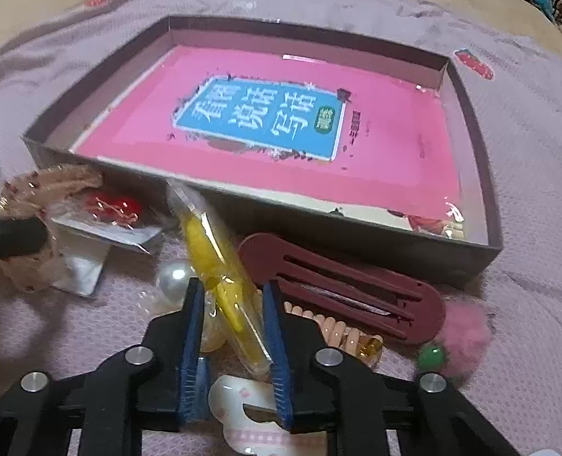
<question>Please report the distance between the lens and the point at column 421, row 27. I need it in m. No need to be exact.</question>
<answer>0.39 m</answer>
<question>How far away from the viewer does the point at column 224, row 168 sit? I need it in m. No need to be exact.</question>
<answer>0.22 m</answer>
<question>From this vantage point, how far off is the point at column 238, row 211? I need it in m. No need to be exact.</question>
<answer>0.17 m</answer>
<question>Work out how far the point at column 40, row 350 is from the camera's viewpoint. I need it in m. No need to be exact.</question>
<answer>0.14 m</answer>
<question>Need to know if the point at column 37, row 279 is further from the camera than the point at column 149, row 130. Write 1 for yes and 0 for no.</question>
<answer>0</answer>
